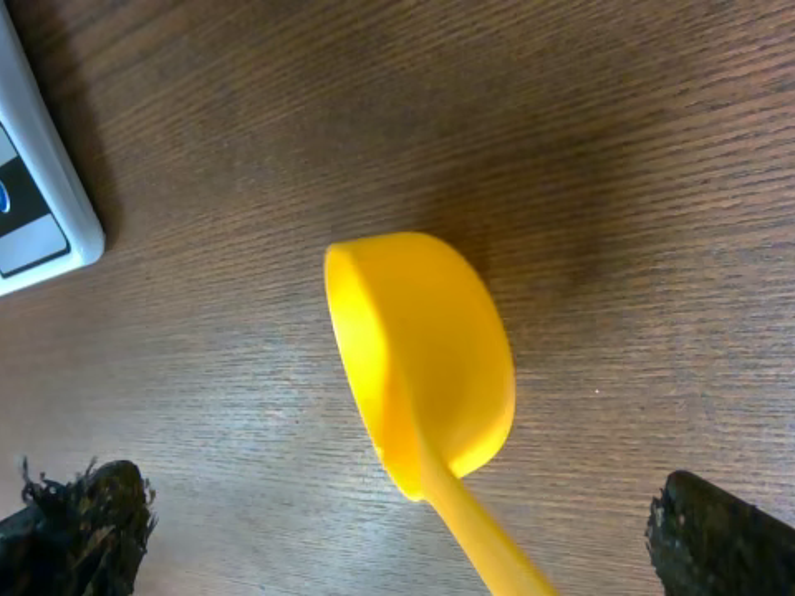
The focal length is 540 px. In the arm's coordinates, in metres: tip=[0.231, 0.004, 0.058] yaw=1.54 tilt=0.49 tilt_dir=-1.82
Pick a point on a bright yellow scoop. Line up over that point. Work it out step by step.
Bright yellow scoop: pixel (423, 346)
Where the gripper would land: (460, 425)
Gap right in the picture ≈ -0.009 m
Gap up in the picture ≈ 0.016 m
Picture right, in the arm's axes = (cos(yaw), sin(yaw)) = (cos(1.54), sin(1.54)) = (0.031, 1.000)
Picture up, in the arm's axes = (-sin(yaw), cos(yaw)) = (-1.000, 0.031)
Move = gap right × picture right + gap up × picture up = -0.009 × (0.031, 1.000) + 0.016 × (-1.000, 0.031) = (-0.016, -0.009) m
Goal = tip + move = (0.231, 0.004) + (-0.016, -0.009) = (0.215, -0.005) m
Length of the move = √((-0.016)² + (-0.009)²) = 0.018 m
Lined up already (within 0.02 m)? 0.018 < 0.02, so yes
